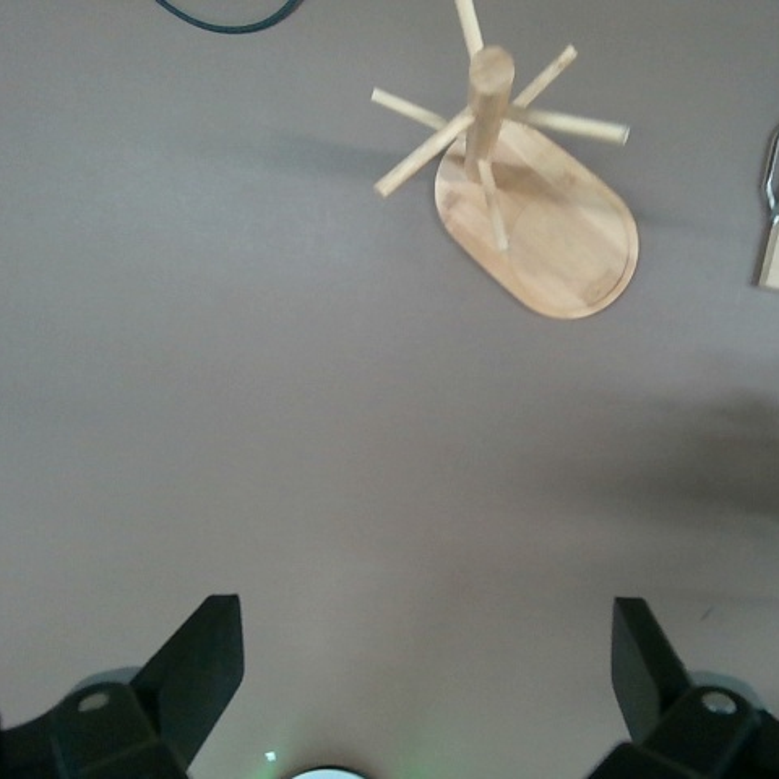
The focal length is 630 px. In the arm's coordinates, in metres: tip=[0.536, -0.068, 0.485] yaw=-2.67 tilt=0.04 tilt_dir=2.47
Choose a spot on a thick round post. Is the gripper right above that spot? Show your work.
Thick round post: pixel (490, 73)
Where the gripper would land: (448, 397)
Gap right in the picture: about 0.030 m
Gap up in the picture: about 0.209 m
Picture right, in the arm's axes = (cos(yaw), sin(yaw)) = (cos(-2.67), sin(-2.67)) = (-0.891, -0.454)
Picture up, in the arm's axes = (-sin(yaw), cos(yaw)) = (0.454, -0.891)
Move = gap right * picture right + gap up * picture up = 0.030 * (-0.891, -0.454) + 0.209 * (0.454, -0.891) = (0.068, -0.200) m
New position = tip + move = (0.536, -0.068) + (0.068, -0.200) = (0.604, -0.268) m
Distance to move = sqrt(0.068^2 + (-0.200)^2) = 0.211 m
Lined up (within 0.02 m)? 0.211 >= 0.02, so no
